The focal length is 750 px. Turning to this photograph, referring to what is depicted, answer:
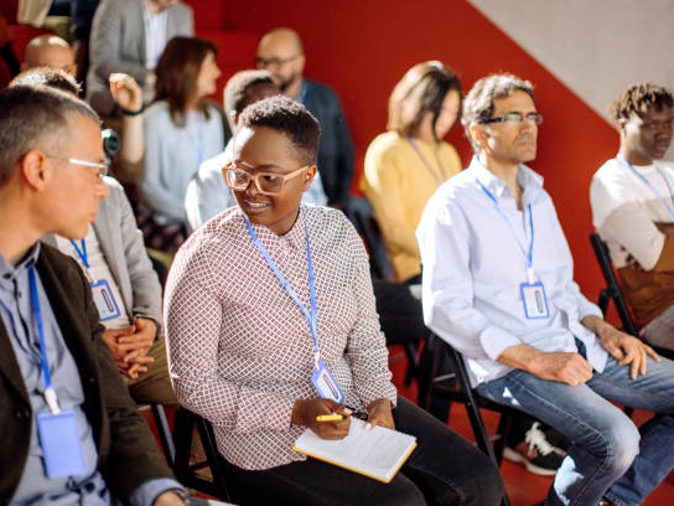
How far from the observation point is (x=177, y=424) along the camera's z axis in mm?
2085

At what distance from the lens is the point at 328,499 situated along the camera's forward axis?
1823 millimetres

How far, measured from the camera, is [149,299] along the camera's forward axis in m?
2.62

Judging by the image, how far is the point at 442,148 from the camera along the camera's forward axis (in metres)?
4.09

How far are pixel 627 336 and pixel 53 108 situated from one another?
81.9 inches

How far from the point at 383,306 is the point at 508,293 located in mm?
902

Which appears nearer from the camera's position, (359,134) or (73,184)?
(73,184)

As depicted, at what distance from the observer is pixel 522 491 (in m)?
2.98

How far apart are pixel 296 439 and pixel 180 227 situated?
2041mm

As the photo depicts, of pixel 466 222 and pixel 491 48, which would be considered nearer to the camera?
pixel 466 222

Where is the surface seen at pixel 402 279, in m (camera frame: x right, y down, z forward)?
(0.33, 0.13, 3.76)

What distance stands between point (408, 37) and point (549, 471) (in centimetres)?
298

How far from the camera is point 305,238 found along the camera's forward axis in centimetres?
207

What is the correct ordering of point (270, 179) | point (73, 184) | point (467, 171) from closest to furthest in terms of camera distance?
point (73, 184) → point (270, 179) → point (467, 171)

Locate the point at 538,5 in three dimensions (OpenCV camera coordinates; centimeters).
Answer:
(114, -141, 428)

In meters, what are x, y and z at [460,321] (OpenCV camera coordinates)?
(0.41, 0.23, 2.48)

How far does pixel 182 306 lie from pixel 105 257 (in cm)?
83

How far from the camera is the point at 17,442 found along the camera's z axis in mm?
1386

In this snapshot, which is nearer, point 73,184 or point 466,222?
point 73,184

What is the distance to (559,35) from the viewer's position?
13.9ft

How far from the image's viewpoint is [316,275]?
6.70ft

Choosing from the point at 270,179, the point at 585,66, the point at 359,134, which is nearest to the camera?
the point at 270,179

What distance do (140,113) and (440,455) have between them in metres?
2.35
